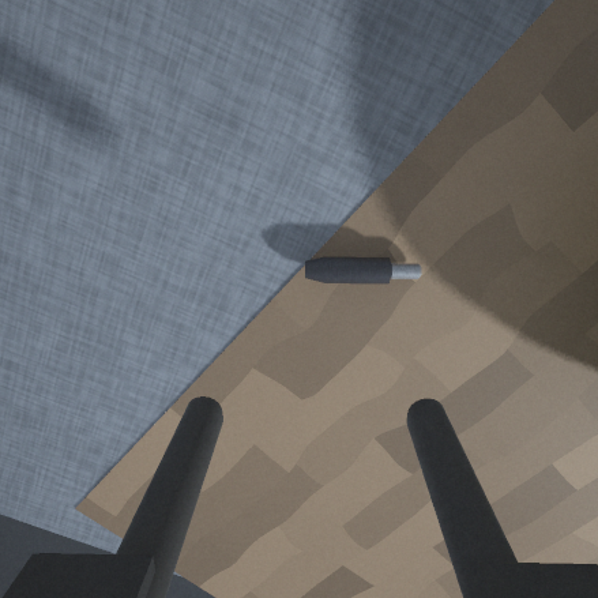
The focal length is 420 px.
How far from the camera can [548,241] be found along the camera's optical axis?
0.480ft

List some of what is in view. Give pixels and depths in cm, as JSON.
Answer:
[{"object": "plug", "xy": [360, 270], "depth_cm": 14.3}]

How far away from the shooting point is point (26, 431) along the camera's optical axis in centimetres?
18.5

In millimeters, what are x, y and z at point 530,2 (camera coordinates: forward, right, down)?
(124, 67, -86)

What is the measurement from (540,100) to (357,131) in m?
0.06

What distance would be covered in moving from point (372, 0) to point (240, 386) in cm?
13.9

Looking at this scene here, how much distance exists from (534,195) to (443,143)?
0.04m

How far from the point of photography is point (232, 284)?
15.8 cm

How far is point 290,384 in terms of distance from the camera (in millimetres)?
170

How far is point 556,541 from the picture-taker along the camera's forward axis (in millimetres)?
191

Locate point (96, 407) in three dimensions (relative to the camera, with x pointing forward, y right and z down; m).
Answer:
(0.179, -0.086, 0.046)

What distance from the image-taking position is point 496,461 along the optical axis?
0.18 meters

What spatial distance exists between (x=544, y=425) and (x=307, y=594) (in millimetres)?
143

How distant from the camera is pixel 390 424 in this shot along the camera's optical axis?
174 millimetres

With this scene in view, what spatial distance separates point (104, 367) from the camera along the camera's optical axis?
0.564 feet
